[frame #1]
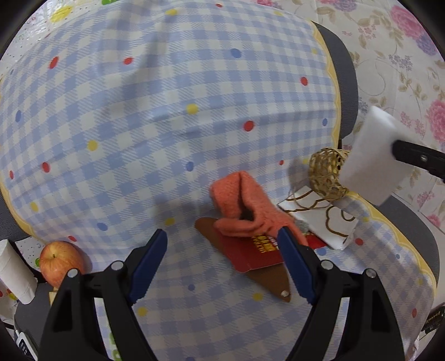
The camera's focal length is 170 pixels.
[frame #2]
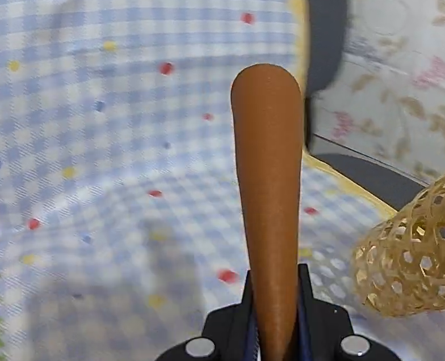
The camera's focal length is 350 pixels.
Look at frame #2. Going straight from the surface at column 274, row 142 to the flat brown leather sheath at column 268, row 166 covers 0.006 meters.
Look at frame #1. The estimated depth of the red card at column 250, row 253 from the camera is 0.172 meters.
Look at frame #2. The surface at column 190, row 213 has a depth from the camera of 0.360 meters.
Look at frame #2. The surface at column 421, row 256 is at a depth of 0.159 meters.
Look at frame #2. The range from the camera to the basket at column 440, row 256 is 0.145 meters.
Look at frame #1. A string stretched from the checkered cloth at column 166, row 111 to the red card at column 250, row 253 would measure 0.173 meters.
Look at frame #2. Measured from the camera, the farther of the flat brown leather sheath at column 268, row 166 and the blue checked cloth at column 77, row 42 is the blue checked cloth.
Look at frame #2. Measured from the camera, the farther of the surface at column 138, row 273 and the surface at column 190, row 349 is the surface at column 138, row 273.
